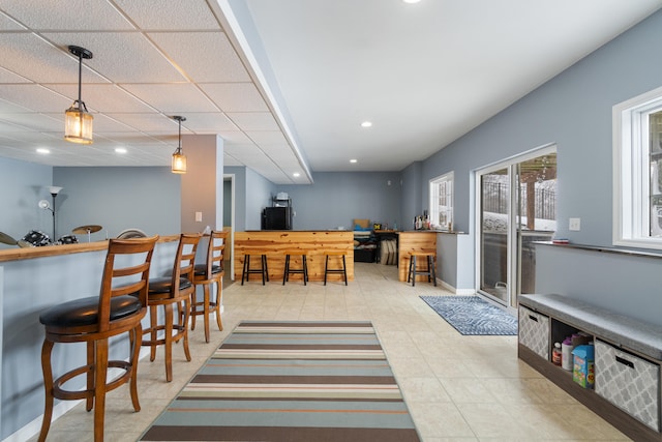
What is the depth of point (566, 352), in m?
2.197
